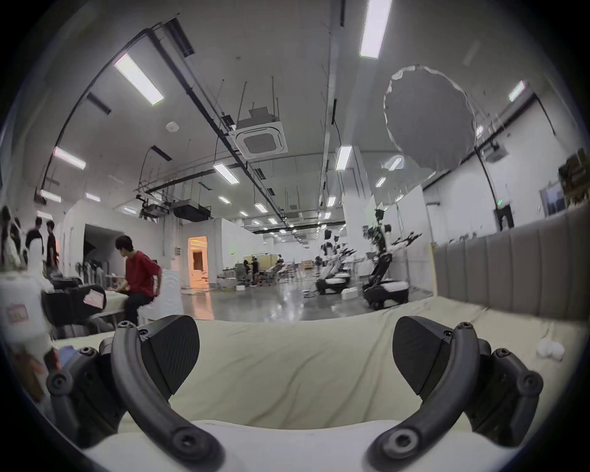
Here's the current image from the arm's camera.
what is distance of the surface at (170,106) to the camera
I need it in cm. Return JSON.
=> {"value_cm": 327.0}
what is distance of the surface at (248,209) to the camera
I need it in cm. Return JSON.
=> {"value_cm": 899.1}
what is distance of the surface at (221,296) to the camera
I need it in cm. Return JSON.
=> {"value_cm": 493.8}
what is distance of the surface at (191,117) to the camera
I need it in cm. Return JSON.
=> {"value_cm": 396.2}
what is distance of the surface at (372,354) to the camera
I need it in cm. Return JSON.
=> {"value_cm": 47.8}
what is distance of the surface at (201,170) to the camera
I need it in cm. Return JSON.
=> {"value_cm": 655.2}
